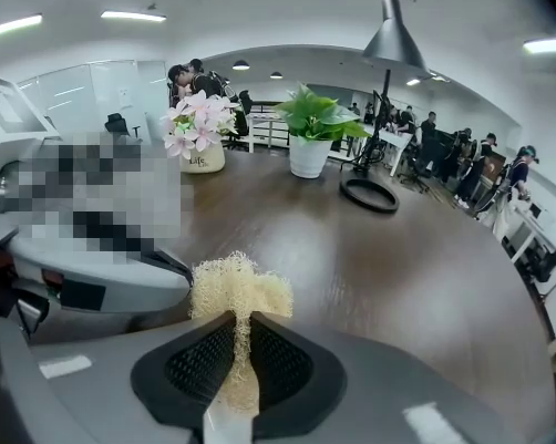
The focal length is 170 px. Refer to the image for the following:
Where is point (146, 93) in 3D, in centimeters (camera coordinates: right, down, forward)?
(-289.4, -311.8, 264.5)

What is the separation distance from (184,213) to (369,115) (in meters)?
4.775

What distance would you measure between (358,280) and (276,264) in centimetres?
10.0

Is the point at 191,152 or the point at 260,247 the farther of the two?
the point at 191,152

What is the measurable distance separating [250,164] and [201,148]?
17.8 cm

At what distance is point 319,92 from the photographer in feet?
11.552

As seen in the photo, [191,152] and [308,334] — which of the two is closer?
[308,334]

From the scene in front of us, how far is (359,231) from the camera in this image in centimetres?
26.5

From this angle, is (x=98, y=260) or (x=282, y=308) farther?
(x=282, y=308)

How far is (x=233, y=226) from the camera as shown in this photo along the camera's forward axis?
0.240 meters

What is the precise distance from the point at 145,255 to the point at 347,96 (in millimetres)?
4819

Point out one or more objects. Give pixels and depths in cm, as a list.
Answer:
- yellow sponge (238, 284): 10.5 cm

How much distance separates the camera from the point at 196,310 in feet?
0.370

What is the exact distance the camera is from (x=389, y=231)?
0.908ft

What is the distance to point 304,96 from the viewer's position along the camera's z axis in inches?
12.31

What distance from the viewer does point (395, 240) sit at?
0.258 metres

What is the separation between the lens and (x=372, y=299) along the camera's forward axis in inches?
6.65

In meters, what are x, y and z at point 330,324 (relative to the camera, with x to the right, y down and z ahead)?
(0.052, 0.095, 0.142)
